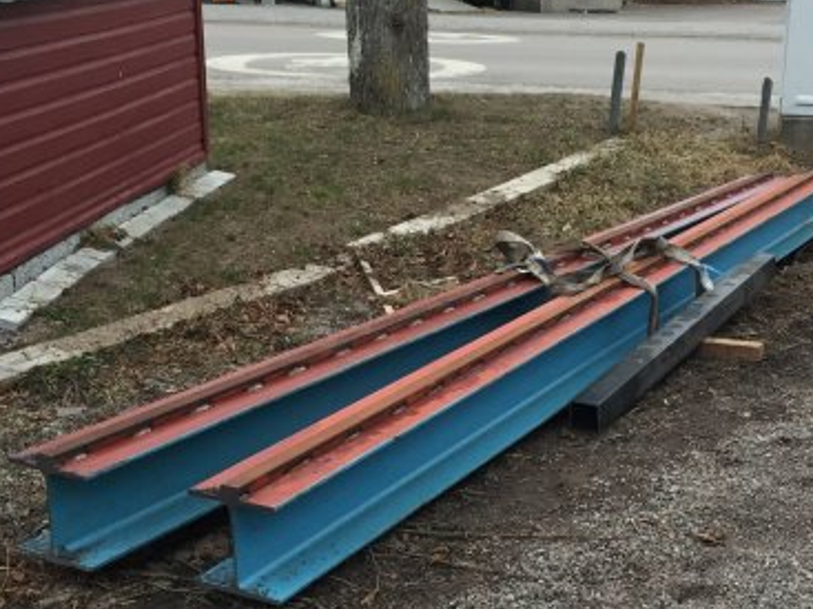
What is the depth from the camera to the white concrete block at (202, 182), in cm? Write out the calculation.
Opposite edges: (177, 195), (227, 171)
Real size across the view: about 37.8 cm
Size in the image = sqrt((227 - 177)^2 + (195 - 171)^2) = 55 px
Focal length: about 1350 px
Depth = focal length * real size / size in the image = 1350 * 37.8 / 55 = 927.8 cm
